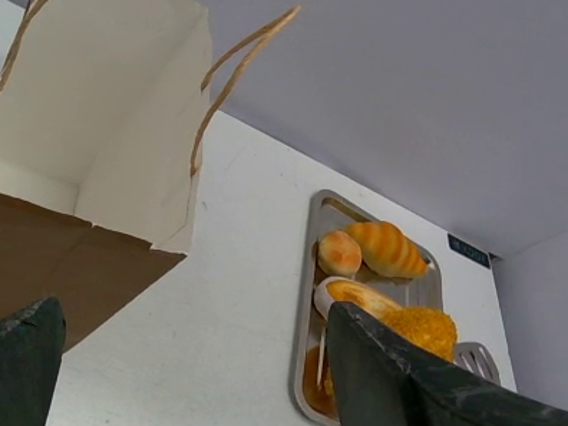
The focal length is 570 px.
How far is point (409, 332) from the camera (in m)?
0.67
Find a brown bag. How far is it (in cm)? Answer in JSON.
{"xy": [111, 237], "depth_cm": 29.5}
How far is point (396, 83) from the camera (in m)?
0.74
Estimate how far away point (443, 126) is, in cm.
79.0
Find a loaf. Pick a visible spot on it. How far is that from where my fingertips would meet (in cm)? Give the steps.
Where the fingertips would meet: at (192, 312), depth: about 14.9 cm
Loaf: at (390, 254), depth: about 79.3 cm
Ahead = object depth - fingertip depth = 79.3 - 14.9 = 64.4 cm
Right of the fingertips: about 25.6 cm
Down from the fingertips: about -0.9 cm
Straight-line distance = sqrt(ahead^2 + right^2 + down^2) = sqrt(64.4^2 + 25.6^2 + (-0.9)^2) = 69.3 cm
